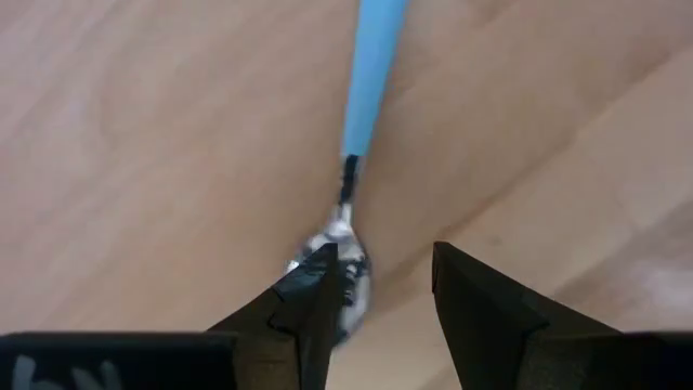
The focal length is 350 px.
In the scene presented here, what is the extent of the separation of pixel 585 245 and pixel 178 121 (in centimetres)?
14.9

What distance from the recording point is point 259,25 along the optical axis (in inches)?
4.25

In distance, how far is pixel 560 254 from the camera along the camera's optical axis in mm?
128

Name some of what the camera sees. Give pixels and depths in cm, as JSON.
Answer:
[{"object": "silver-bowled spoon", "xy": [352, 185], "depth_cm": 12.0}]

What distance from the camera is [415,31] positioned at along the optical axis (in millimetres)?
110

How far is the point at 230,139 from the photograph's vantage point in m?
0.12

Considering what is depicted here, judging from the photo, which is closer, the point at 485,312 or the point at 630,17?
the point at 485,312

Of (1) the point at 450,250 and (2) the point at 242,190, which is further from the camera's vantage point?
(2) the point at 242,190

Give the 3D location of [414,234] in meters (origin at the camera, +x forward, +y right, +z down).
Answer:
(0.125, 0.023, 0.013)

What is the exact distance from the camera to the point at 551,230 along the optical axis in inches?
4.97

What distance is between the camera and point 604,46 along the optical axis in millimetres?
113

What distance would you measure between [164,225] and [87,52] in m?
0.06

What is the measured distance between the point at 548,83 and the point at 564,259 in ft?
0.21

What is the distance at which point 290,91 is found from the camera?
4.43 inches

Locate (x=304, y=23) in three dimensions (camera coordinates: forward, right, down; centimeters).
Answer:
(10.8, -1.4, -5.4)

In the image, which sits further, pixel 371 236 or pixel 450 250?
pixel 371 236

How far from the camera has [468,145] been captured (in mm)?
118
